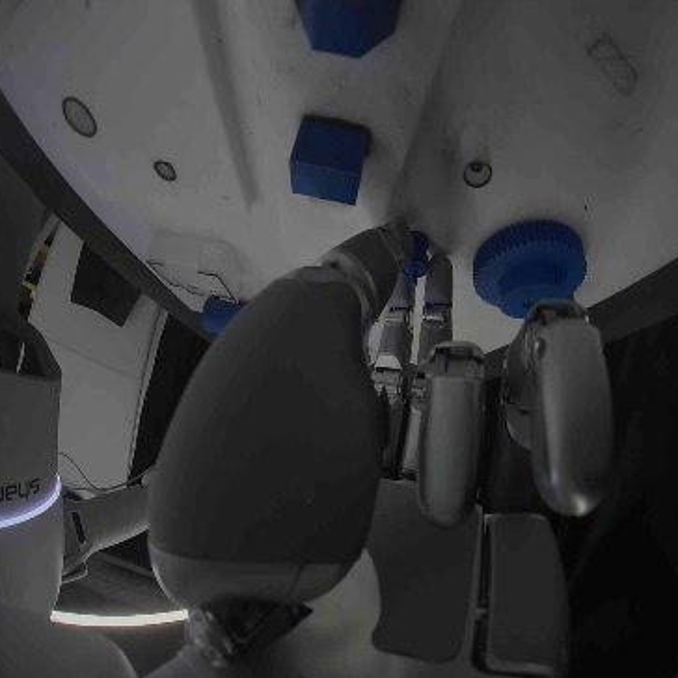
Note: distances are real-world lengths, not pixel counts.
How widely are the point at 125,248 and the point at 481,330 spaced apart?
361 mm

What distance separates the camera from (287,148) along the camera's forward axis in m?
0.080

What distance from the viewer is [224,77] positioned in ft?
0.206

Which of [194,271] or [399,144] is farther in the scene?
[194,271]

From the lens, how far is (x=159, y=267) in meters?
0.167

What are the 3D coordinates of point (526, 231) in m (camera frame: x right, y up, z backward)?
(0.081, 0.037, -0.088)

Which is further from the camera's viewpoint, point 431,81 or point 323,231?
point 323,231

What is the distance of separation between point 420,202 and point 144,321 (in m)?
1.904

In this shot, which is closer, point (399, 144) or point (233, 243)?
point (399, 144)

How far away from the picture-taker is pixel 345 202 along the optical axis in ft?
0.250

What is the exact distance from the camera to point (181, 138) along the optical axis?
0.261 ft

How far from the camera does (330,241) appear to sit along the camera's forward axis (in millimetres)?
129

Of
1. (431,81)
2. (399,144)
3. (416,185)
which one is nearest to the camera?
(431,81)

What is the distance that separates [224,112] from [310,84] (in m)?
0.036

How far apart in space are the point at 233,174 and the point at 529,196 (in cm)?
12.5

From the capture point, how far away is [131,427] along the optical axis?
1.341 m

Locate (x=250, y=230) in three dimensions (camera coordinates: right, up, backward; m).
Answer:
(-0.055, 0.053, -0.146)

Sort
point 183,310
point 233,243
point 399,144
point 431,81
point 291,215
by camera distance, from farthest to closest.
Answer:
point 183,310 > point 233,243 > point 291,215 > point 399,144 > point 431,81

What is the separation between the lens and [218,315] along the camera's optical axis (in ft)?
0.841

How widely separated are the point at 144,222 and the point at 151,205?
1.44 inches

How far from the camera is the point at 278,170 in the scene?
0.090 metres

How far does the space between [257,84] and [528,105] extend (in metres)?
0.083

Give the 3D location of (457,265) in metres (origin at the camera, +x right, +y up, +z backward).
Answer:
(0.067, 0.033, -0.133)
